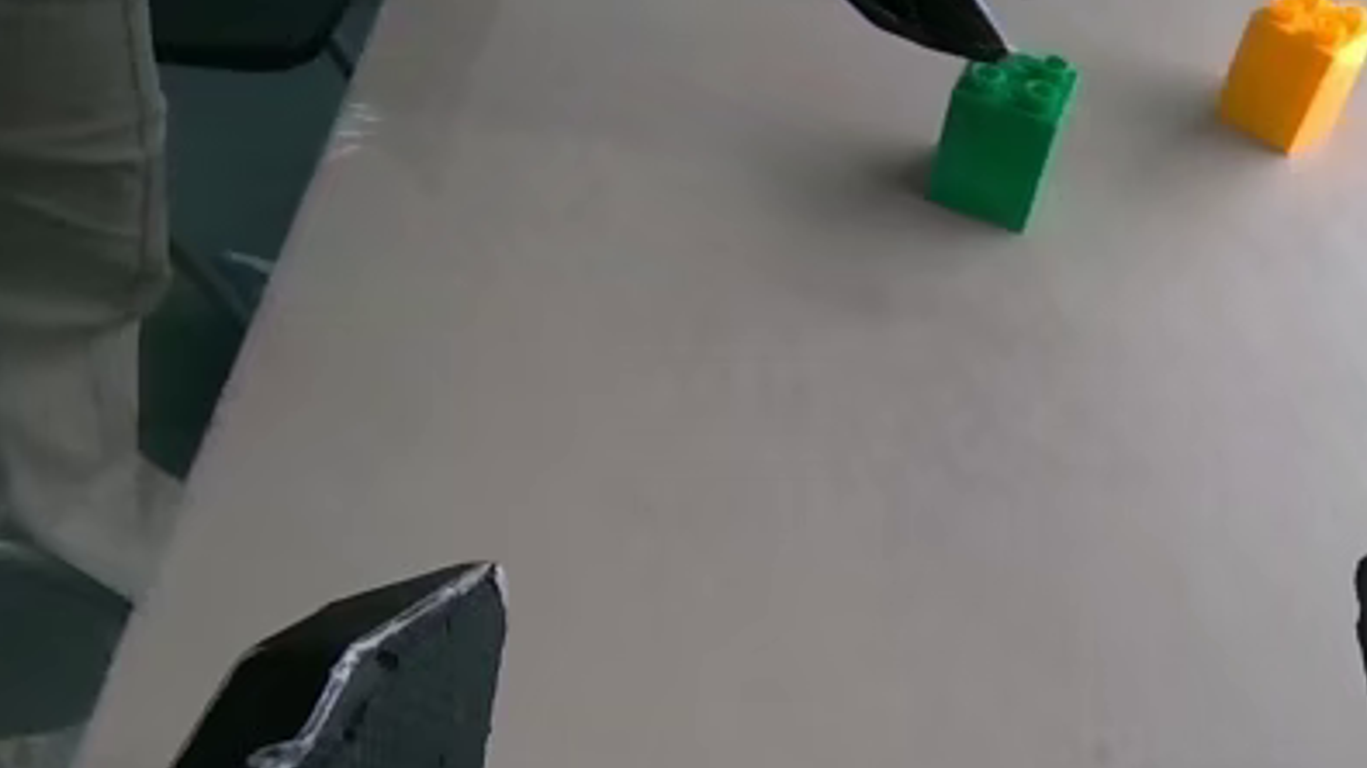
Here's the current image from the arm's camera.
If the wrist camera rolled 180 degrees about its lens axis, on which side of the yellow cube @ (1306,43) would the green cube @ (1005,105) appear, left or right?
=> Right
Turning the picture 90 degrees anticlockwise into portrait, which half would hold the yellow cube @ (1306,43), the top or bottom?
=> Top
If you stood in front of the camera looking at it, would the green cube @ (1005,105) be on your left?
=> Yes
